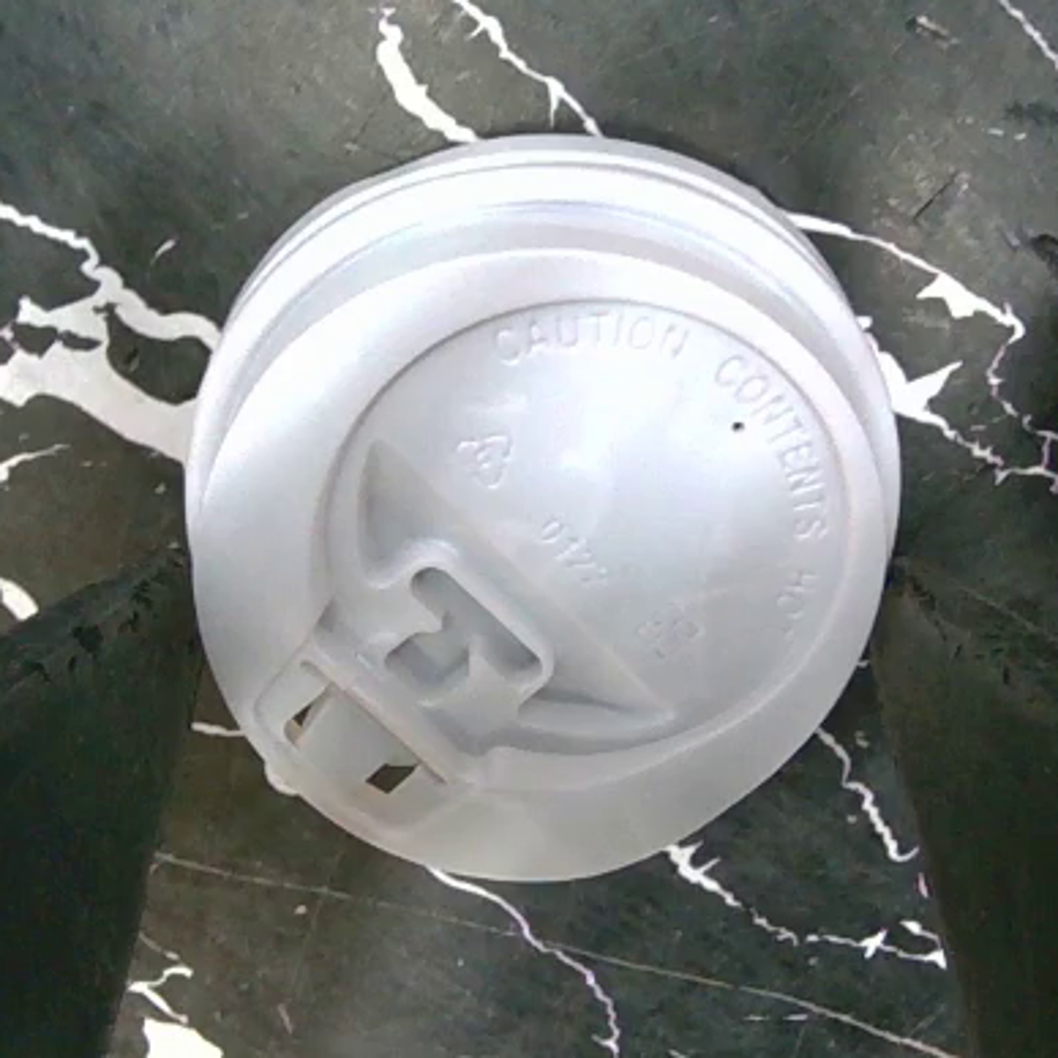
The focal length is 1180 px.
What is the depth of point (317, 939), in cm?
17.8
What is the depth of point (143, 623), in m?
0.124
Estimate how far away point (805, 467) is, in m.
0.128
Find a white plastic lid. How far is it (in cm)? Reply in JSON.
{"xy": [546, 432], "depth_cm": 12.4}
